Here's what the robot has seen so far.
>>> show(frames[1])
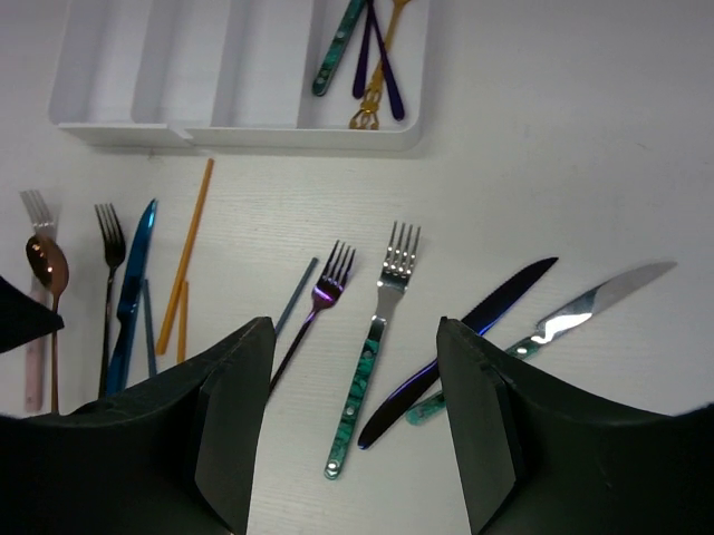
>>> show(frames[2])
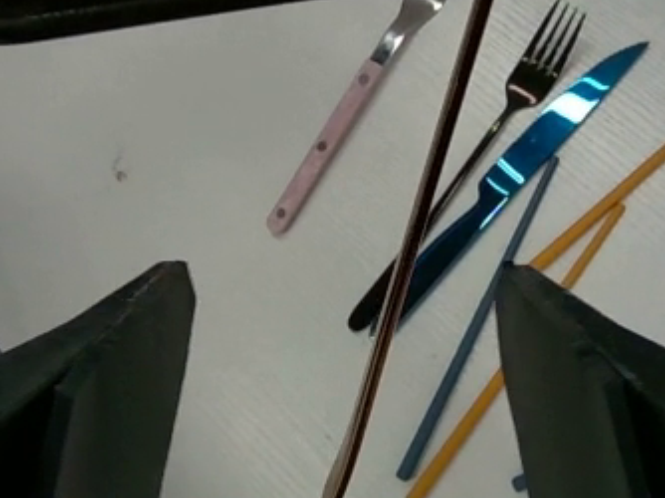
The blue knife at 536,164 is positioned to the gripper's right.
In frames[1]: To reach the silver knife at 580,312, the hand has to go right.
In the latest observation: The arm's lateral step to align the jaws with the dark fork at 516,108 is 3.8 inches right.
